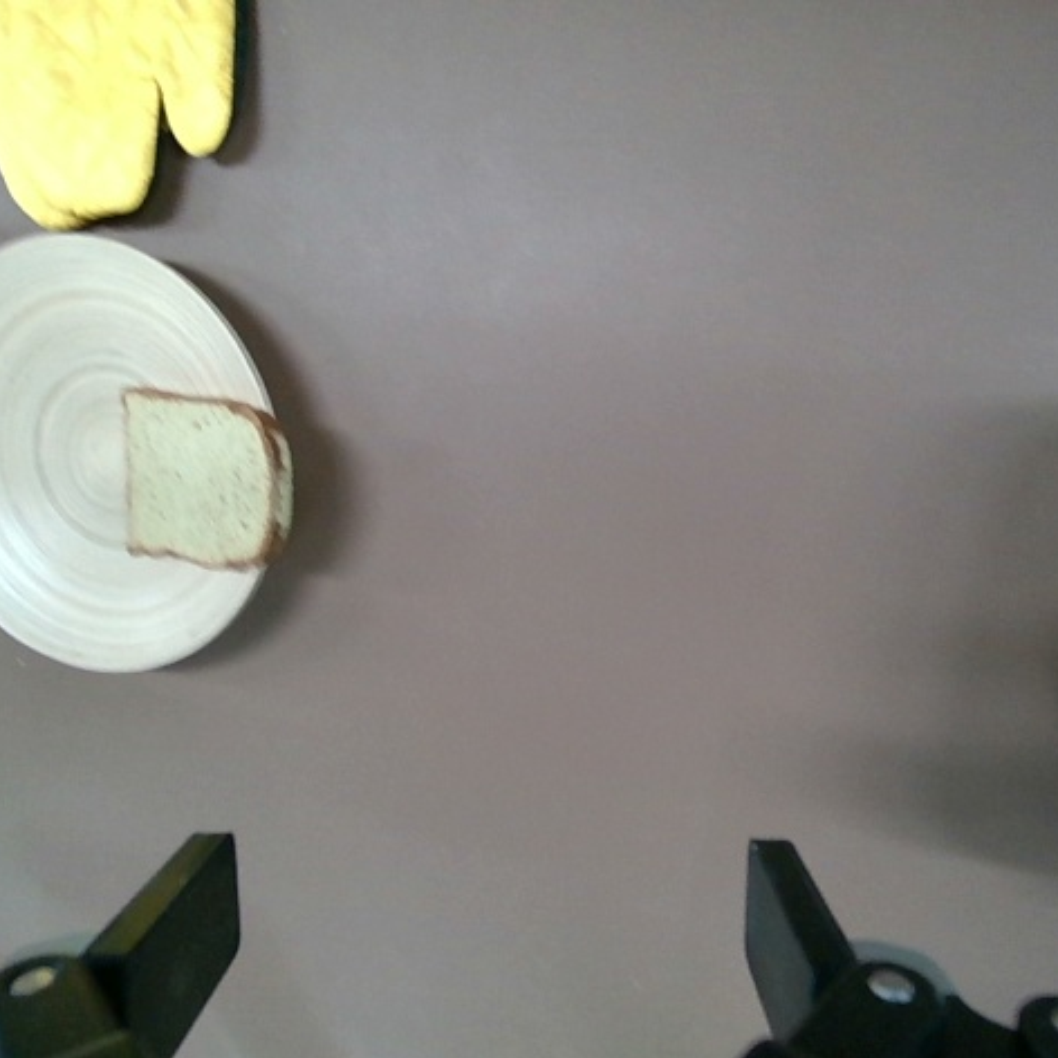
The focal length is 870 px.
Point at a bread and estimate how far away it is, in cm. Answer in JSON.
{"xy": [205, 476], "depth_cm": 55.8}
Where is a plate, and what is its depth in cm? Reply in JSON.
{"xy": [25, 427], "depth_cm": 62.9}
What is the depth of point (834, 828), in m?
0.548
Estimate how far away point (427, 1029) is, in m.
0.649
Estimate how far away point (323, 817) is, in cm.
64.0
